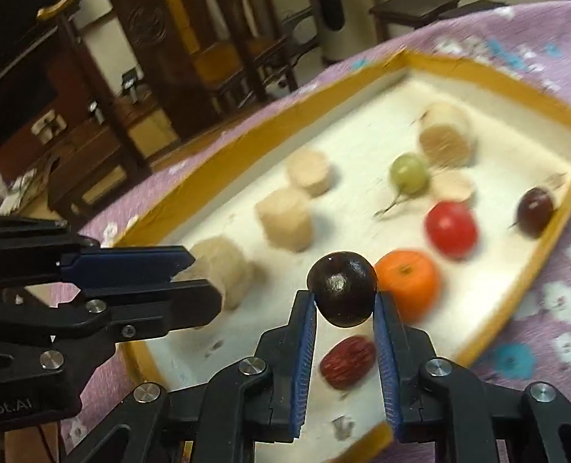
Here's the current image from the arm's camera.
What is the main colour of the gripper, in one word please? Black
please estimate depth for the spot at pixel 480,245
[inches] Roughly is fine. ~7 in
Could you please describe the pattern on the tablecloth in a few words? Floral, on a purplish background
Camera-to-red jujube at 347,363 range (inches)? Roughly is fine. ~6 in
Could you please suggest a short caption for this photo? Robot gripper over a food tray
How far is the green grape at 408,174 to the red jujube at 347,363 (inches)? Roughly is fine. ~5 in
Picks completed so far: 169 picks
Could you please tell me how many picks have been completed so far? So far, 169 picks have been completed.
